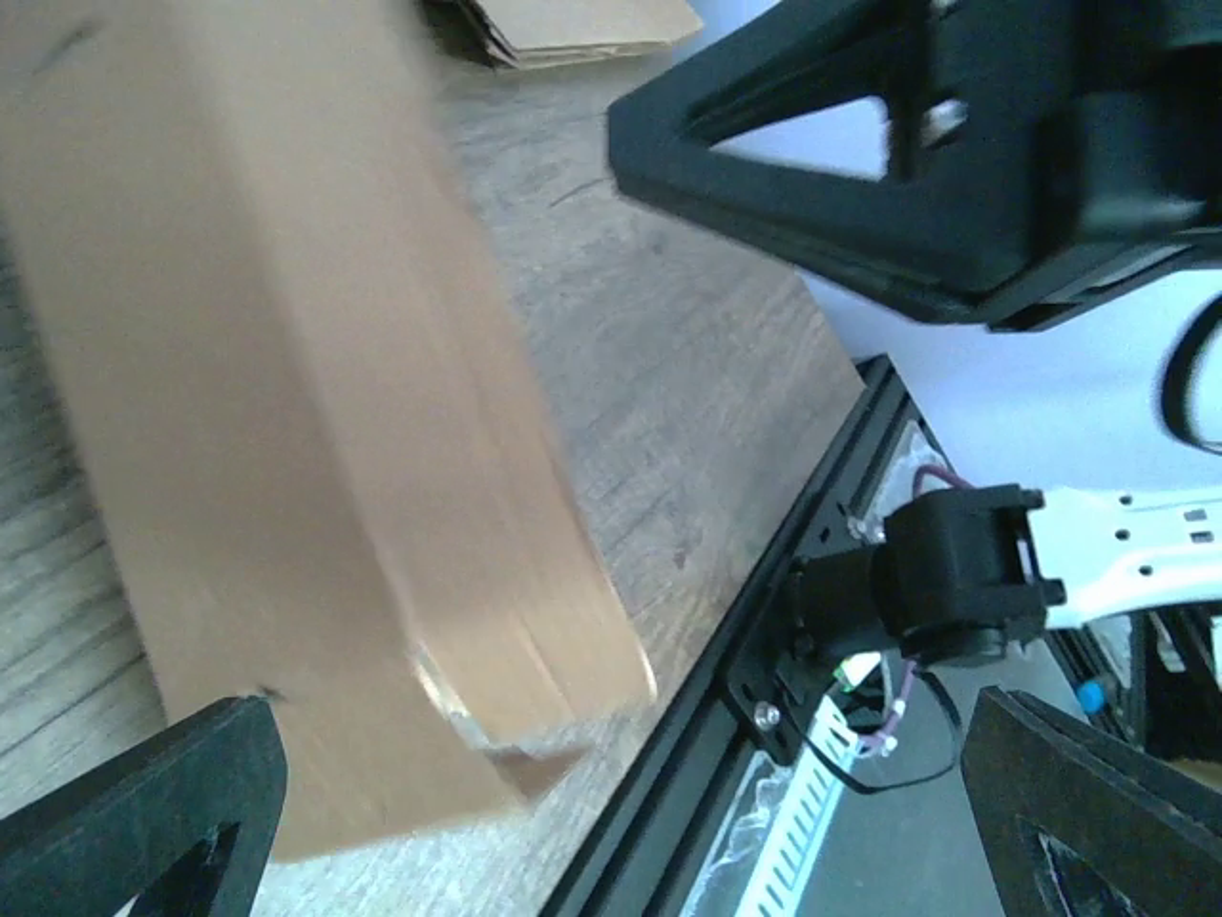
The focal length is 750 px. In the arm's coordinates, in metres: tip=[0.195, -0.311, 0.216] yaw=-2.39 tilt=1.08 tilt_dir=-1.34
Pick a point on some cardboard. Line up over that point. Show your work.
Cardboard: at (308, 411)
Going straight down, the gripper lands at: (185, 785)
Error right in the picture ≈ -0.021 m (measured in the arm's xy plane; from this camera angle, the point appears right of the landing spot)
Error up in the picture ≈ 0.076 m
Picture right, in the arm's axes = (cos(yaw), sin(yaw)) = (cos(-2.39), sin(-2.39)) = (-0.731, -0.683)
Picture up, in the arm's axes = (-sin(yaw), cos(yaw)) = (0.683, -0.731)
Move = error right · picture right + error up · picture up = -0.021 · (-0.731, -0.683) + 0.076 · (0.683, -0.731) = (0.067, -0.041) m
New position = tip + move = (0.195, -0.311) + (0.067, -0.041) = (0.262, -0.352) m
Length of the move = √(0.067² + (-0.041)²) = 0.079 m
Lined up to begin with (within 0.02 m)? 0.079 ≥ 0.02, so no
